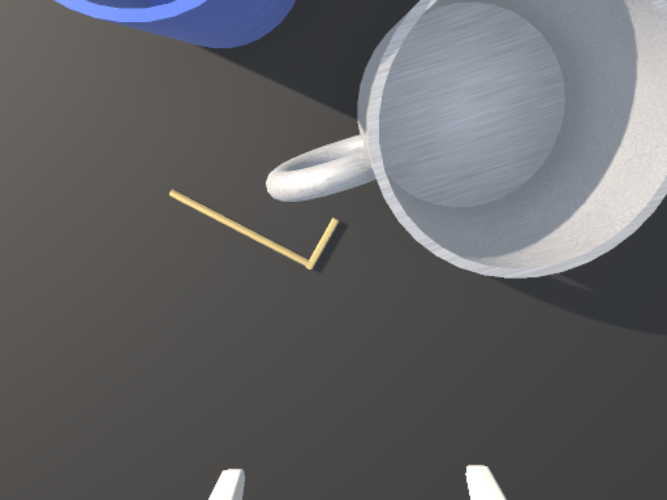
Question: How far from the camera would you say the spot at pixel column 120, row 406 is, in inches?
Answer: 11.1 in

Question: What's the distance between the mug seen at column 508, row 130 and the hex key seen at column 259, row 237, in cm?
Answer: 11.6 cm

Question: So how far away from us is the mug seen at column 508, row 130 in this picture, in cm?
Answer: 23.9 cm

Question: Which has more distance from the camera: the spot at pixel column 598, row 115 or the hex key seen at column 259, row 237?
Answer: the hex key seen at column 259, row 237

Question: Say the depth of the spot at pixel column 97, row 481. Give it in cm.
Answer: 29.5 cm

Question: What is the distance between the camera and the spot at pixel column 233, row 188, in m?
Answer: 0.251 m

